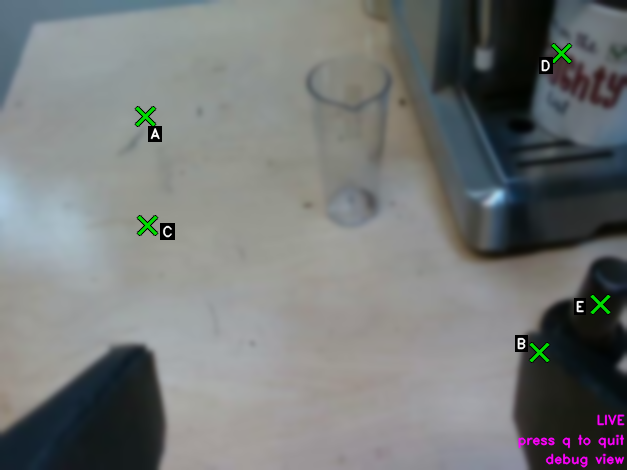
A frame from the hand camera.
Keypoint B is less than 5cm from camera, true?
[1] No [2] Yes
[1] No
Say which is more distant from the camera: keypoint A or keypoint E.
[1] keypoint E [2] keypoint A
[2] keypoint A
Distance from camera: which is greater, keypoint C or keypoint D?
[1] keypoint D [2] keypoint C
[2] keypoint C
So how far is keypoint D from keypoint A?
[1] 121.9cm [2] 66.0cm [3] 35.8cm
[3] 35.8cm
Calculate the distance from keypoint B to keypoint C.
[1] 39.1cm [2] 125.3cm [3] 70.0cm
[1] 39.1cm
